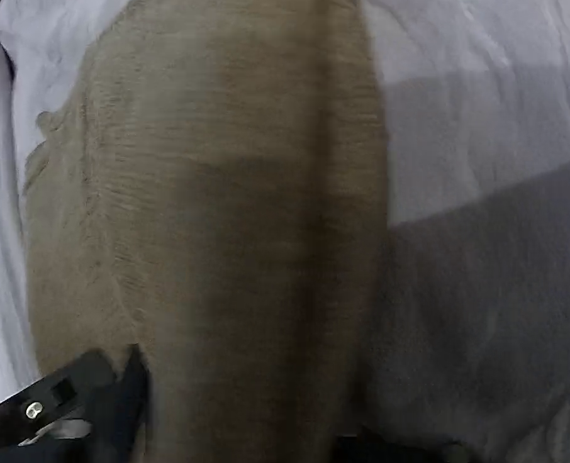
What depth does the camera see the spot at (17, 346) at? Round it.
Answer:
Estimated at 38 centimetres.
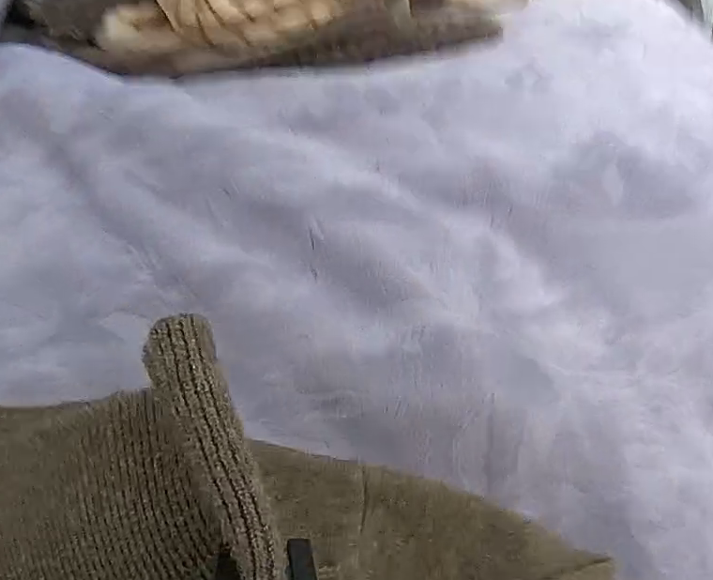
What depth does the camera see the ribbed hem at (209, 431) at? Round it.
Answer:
Estimated at 11 centimetres.
